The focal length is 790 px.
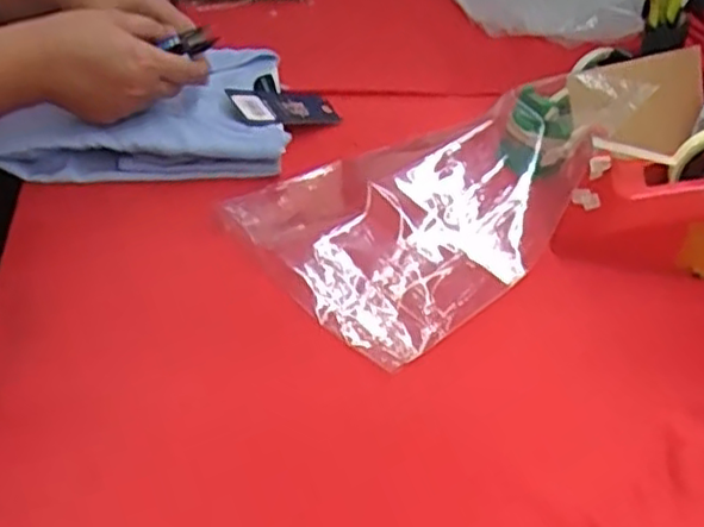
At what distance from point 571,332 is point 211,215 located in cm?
30.3

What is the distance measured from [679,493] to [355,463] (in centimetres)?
20.8

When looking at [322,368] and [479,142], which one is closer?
[322,368]

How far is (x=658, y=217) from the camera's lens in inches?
24.76

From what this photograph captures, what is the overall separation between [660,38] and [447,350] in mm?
387

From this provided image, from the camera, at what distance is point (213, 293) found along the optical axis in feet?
1.900

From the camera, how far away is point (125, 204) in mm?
661

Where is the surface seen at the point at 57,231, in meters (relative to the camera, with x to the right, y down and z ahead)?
(-0.227, -0.025, 0.607)

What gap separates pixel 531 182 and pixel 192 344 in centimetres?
30.7

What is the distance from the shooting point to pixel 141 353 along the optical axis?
526 mm

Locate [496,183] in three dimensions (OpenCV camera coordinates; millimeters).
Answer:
(122, -67, 666)

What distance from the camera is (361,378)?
1.747 feet

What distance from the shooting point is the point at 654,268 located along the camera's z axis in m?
0.654

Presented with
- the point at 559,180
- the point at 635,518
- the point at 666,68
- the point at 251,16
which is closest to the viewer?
the point at 635,518

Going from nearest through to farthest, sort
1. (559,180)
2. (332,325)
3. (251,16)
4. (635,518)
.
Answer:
1. (635,518)
2. (332,325)
3. (559,180)
4. (251,16)

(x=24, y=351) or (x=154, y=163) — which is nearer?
(x=24, y=351)

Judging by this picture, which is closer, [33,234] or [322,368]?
[322,368]

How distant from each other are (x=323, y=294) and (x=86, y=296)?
0.172 meters

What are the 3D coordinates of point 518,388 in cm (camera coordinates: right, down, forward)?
(11.4, 8.5, 53.7)

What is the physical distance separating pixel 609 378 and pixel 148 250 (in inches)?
14.04

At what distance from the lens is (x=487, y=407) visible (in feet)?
1.713

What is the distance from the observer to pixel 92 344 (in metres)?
0.533

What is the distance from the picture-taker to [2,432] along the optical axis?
1.622 feet
